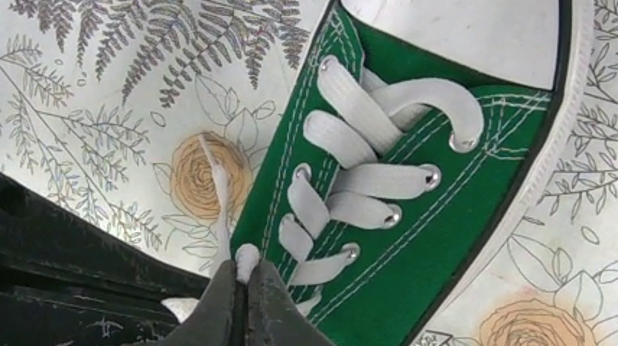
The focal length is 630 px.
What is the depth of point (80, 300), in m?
0.154
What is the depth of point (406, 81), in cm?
19.1
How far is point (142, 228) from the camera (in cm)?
29.5
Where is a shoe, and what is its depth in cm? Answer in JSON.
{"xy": [431, 113], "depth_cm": 19.1}
